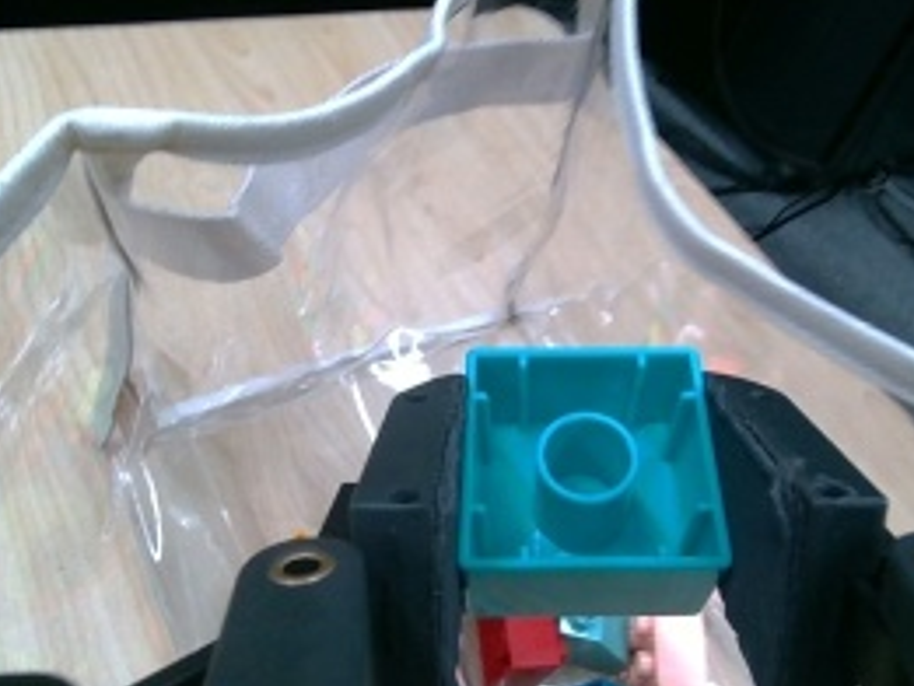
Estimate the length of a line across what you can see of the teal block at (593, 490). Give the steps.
Actual span ≈ 3.2 cm
Endpoints: (593, 348), (593, 614)
Span in the image = 614 - 348 = 266 px
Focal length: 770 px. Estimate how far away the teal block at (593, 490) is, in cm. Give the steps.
Distance from the camera = focal length · actual span / span in the image = 770 · 3.2 / 266 = 9.3 cm
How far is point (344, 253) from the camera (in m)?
0.400
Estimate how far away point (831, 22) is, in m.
1.387
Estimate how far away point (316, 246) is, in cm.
39.9
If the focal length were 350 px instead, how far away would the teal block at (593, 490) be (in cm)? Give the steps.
Distance from the camera = focal length · actual span / span in the image = 350 · 3.2 / 266 = 4.2 cm
